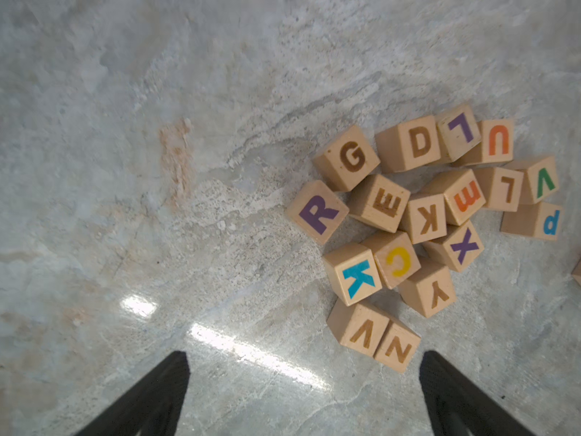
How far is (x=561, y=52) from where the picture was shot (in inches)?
8.37

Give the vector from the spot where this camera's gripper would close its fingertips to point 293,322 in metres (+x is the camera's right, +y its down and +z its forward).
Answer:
(-0.003, 0.025, 0.097)

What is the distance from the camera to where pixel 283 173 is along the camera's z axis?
0.590 ft

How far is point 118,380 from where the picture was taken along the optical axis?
17.3 centimetres

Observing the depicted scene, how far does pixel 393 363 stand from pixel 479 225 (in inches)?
5.59

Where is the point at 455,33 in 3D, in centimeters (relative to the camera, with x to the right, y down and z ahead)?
(13.5, -14.1, 19.2)

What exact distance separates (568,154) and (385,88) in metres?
0.21

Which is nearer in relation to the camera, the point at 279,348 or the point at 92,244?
the point at 92,244

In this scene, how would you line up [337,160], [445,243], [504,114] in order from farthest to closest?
[504,114], [445,243], [337,160]

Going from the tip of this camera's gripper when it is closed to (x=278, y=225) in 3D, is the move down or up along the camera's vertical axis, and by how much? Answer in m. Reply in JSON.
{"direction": "up", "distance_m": 0.047}

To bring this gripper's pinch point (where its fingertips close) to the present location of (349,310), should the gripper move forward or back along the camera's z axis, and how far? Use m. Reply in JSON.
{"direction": "forward", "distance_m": 0.078}

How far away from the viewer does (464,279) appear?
0.22m

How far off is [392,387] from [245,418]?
13.0 centimetres

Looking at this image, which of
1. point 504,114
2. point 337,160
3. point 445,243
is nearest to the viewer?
point 337,160

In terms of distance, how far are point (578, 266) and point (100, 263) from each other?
438 millimetres

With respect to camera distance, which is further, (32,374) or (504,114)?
(504,114)

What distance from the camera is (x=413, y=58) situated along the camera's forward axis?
7.40 inches

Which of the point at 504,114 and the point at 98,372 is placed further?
the point at 504,114

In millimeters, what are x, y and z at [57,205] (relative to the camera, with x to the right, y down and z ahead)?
(-141, -7, 158)

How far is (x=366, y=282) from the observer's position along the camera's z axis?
0.545 ft

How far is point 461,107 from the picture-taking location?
167mm

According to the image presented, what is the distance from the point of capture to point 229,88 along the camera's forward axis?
168 millimetres

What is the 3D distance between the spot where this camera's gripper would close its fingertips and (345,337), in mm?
84

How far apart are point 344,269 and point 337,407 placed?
0.421ft

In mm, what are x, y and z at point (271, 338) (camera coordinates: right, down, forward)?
(-14, 87, 189)

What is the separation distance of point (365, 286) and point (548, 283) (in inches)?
9.08

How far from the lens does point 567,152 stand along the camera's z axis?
22.5 centimetres
